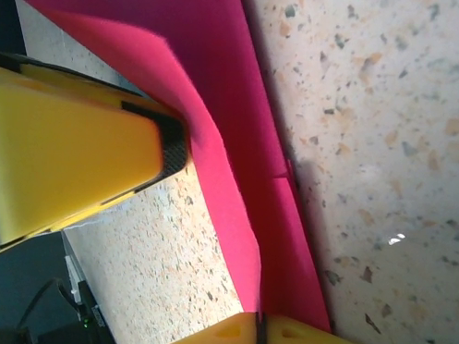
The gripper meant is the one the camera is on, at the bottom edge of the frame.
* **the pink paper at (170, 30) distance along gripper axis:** 3.1 centimetres
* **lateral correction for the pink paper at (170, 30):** Left
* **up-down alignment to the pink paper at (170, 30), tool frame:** 7.0 centimetres up
